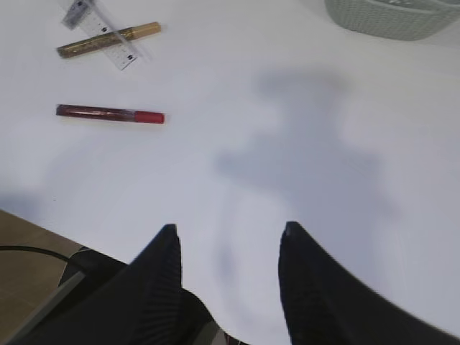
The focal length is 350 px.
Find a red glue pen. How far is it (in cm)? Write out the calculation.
Pixel: (109, 114)
Endpoints: (56, 110), (165, 118)
Size in the image = √((165 − 56)² + (118 − 110)²) = 109 px
True size ≈ 13.3 cm
Depth = focal length × true size ÷ size in the image = 350 × 13.3 ÷ 109 = 42.7 cm
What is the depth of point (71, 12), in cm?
44.4
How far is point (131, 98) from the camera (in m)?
0.430
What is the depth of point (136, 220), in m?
0.401
